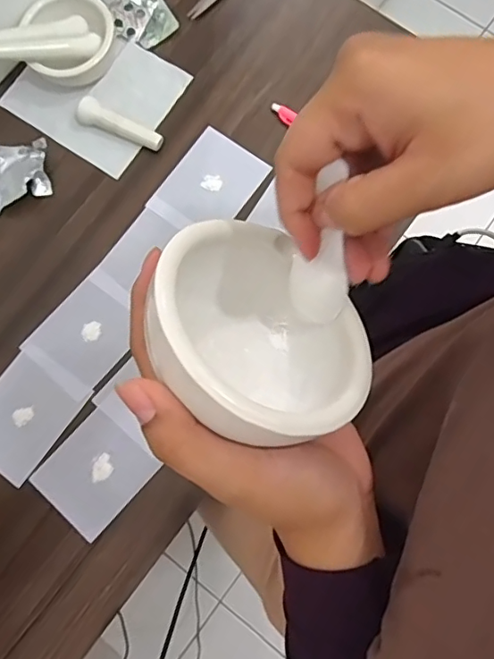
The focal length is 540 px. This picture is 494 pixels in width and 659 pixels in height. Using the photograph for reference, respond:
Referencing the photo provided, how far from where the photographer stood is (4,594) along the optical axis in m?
0.504

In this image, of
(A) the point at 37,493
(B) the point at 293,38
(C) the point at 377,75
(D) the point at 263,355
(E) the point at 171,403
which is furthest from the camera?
(B) the point at 293,38

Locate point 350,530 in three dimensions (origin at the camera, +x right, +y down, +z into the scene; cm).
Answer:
(4.2, 8.2, 22.3)

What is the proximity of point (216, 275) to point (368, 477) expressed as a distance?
11.5cm

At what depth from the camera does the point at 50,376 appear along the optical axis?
0.531 m

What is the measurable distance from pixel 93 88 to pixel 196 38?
0.126m

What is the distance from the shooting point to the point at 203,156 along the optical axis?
1.820 ft

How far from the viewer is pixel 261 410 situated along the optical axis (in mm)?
188

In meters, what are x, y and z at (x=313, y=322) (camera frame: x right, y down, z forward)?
(0.031, -0.004, 0.250)

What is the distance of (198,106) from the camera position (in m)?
0.563

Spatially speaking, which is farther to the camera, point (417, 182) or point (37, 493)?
point (37, 493)

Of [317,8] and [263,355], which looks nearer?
[263,355]

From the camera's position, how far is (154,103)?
1.877 ft

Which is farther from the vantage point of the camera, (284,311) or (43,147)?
(43,147)

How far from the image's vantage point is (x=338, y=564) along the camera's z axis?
222 mm

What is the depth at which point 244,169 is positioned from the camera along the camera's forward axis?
1.808 feet

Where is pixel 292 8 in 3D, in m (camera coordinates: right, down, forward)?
(0.051, -0.359, 0.578)

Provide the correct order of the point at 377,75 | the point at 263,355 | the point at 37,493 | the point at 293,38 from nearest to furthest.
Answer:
1. the point at 377,75
2. the point at 263,355
3. the point at 37,493
4. the point at 293,38

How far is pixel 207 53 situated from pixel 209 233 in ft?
1.449

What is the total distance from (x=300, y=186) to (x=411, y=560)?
14.7cm

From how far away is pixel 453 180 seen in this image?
0.178 metres

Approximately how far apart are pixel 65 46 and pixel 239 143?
0.201m

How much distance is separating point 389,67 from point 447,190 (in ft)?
0.150
